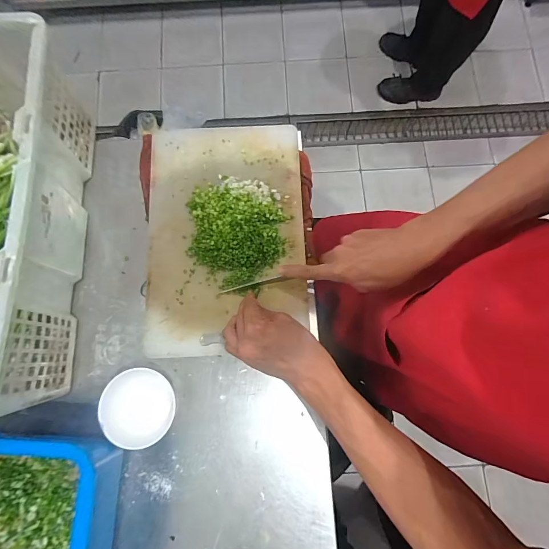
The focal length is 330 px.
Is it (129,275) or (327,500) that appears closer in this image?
(327,500)

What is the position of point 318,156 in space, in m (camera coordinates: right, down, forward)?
(0.197, -0.527, 1.482)

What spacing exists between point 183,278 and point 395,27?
71.95 inches

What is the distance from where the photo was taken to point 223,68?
159.5 centimetres

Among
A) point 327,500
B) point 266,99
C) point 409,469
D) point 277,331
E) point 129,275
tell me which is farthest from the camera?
point 266,99

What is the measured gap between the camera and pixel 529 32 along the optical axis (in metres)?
1.536

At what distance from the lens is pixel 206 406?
17.72 inches

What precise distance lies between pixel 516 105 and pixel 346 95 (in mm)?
777

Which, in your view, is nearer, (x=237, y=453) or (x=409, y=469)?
(x=409, y=469)

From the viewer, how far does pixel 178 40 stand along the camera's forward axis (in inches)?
67.86

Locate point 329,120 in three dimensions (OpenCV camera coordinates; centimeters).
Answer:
(25.8, -72.1, 156.2)

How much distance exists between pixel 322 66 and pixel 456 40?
57.2 cm

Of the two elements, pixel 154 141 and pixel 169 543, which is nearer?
pixel 169 543

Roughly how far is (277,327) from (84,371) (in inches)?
11.21

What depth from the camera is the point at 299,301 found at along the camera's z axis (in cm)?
46.6

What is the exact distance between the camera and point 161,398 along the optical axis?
42.4cm

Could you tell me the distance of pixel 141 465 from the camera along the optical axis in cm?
43.3

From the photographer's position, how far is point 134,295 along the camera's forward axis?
486mm

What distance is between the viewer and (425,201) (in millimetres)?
1470

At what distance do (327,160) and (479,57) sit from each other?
79.9 cm

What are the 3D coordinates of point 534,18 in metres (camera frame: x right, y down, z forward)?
(1.184, -1.165, 1.517)

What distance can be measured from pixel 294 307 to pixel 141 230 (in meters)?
0.261

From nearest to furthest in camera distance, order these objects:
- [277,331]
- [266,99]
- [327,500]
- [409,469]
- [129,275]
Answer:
[409,469] → [277,331] → [327,500] → [129,275] → [266,99]
